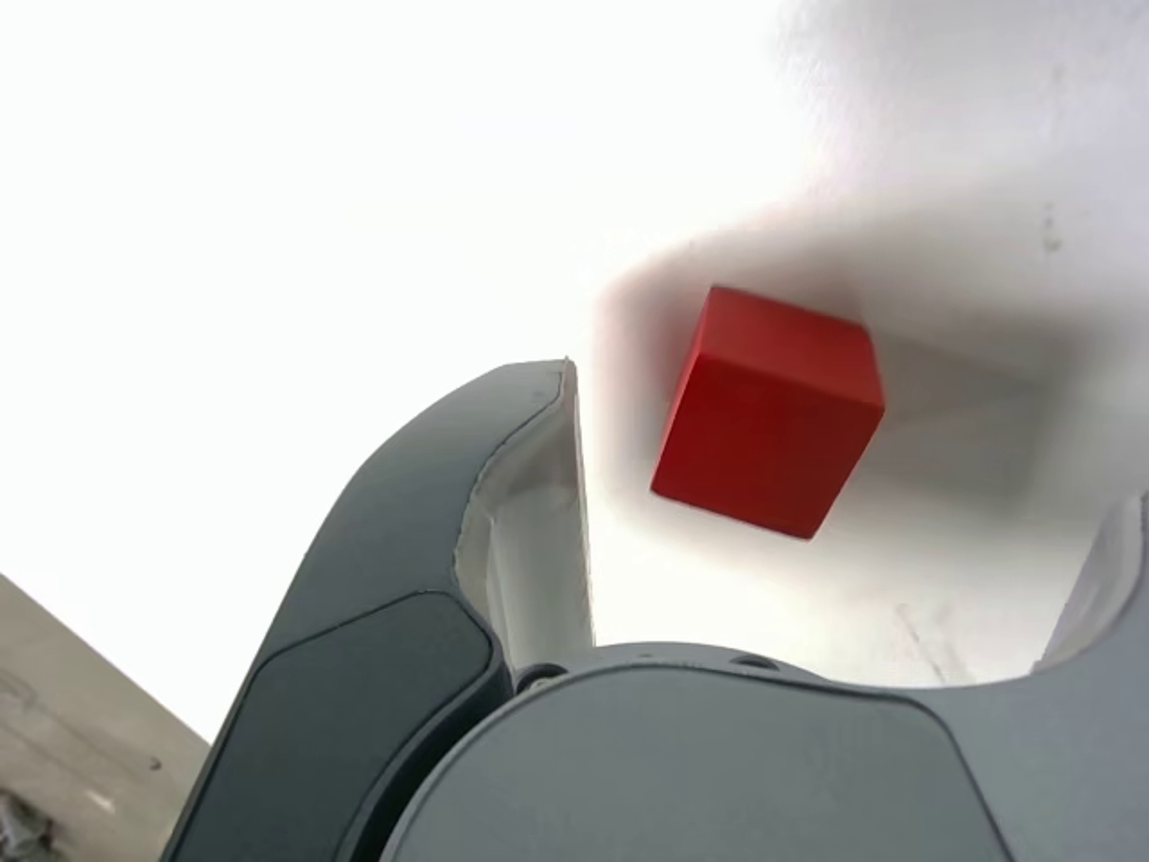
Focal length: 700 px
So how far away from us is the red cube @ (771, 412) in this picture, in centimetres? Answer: 14.9 cm.
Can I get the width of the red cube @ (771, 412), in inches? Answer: 1.7 in.
